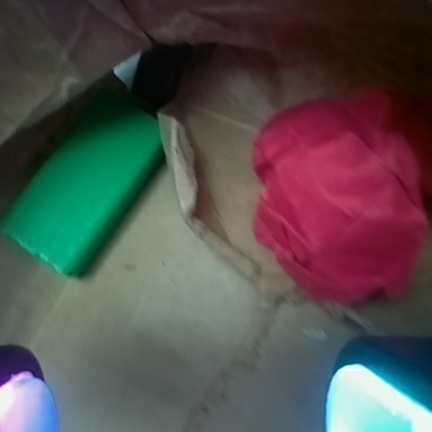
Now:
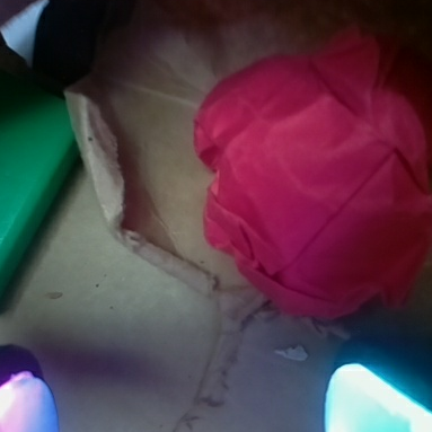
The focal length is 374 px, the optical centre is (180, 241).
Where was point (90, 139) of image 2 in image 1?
[176, 149]
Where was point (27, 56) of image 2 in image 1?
[128, 83]
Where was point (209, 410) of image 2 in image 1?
[241, 370]
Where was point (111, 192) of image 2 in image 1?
[187, 189]
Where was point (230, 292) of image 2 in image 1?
[268, 277]
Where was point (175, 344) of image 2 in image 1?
[220, 315]
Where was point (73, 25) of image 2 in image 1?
[166, 61]
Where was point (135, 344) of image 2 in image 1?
[188, 312]
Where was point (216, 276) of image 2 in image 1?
[258, 264]
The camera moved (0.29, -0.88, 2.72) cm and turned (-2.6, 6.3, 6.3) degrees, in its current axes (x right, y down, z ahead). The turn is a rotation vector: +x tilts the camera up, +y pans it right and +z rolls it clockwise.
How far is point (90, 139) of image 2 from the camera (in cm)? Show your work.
In image 1: (176, 149)
Lens distortion: small
Corrected for the turn = (176, 149) rotated by (2.6, -6.3, -6.3) degrees = (123, 133)
Shift in x = 123 - 90 = 33 px
Pixels from centre = 123 - 180 = -57 px
Depth = (focal length * move right - pixels from centre * move ahead) / shift = (374 * 0.29 - (-57) * 2.72) / 33 = (108.46 - (-155.04)) / 33 = 263.5 / 33 = 8.0 cm
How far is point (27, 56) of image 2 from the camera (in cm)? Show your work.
In image 1: (128, 83)
Lens distortion: too large to triangulate
Depth ~ 10.8 cm
